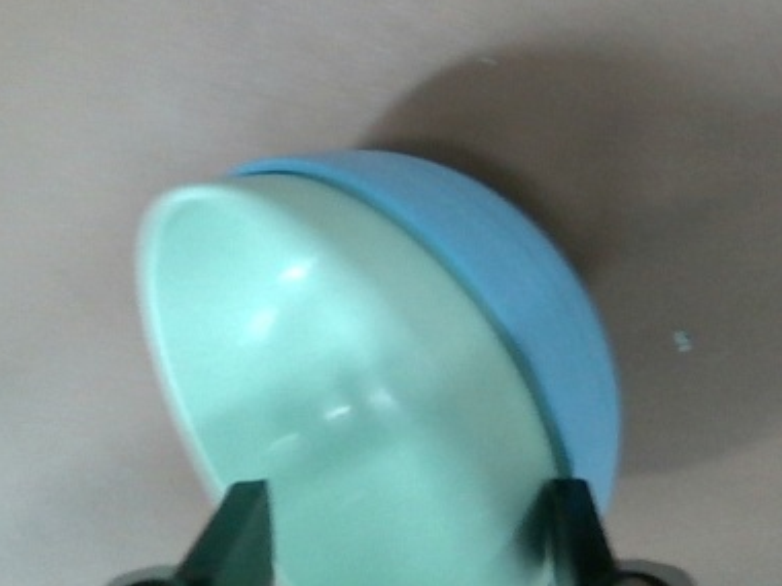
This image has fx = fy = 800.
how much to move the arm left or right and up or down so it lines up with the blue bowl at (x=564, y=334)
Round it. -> right by 3 cm, up by 4 cm
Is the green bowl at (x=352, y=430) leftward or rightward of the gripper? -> left
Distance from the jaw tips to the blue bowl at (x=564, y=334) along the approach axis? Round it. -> 1 cm
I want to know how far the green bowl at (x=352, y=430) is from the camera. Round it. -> 21 cm
